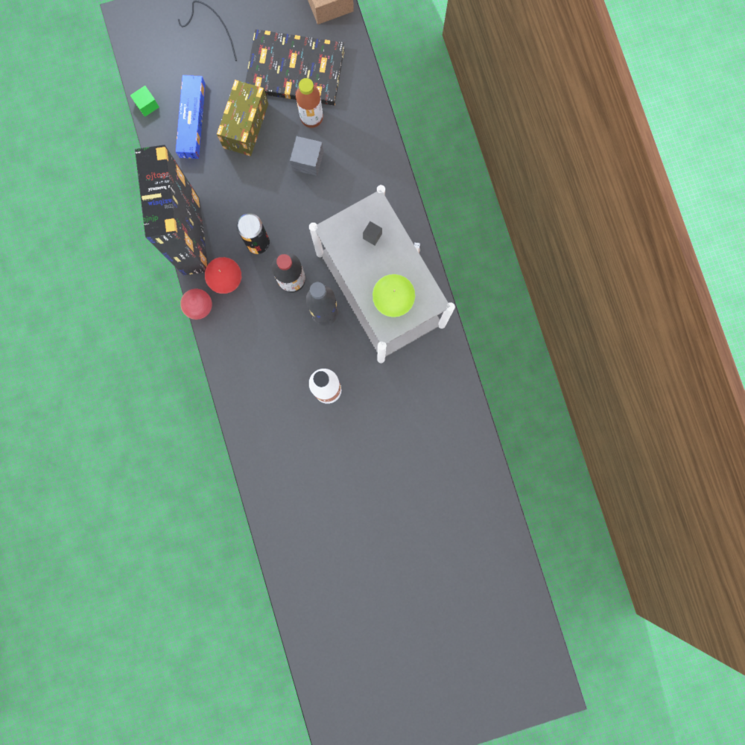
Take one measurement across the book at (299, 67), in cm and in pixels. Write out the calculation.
Real size ≈ 20.6 cm
Opposite edges: (250, 60), (340, 74)
Size in pixels = √((340 − 250)² + (74 − 60)²) = 91 px
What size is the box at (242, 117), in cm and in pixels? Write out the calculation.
Real size ≈ 14.6 cm
Opposite edges: (232, 150), (253, 85)
Size in pixels = √((253 − 232)² + (150 − 85)²) = 68 px
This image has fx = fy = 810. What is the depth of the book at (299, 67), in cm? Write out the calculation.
Distance = focal length × real size / size in pixels = 810 × 20.6 / 91 = 183.4 cm
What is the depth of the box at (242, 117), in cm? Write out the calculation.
Distance = focal length × real size / size in pixels = 810 × 14.6 / 68 = 173.9 cm
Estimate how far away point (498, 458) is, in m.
1.758
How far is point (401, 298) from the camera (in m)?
1.515
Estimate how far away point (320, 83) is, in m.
1.831
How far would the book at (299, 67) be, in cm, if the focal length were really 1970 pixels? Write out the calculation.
Distance = focal length × real size / size in pixels = 1970 × 20.6 / 91 = 446.0 cm
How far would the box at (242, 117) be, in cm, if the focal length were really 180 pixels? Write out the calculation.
Distance = focal length × real size / size in pixels = 180 × 14.6 / 68 = 38.6 cm
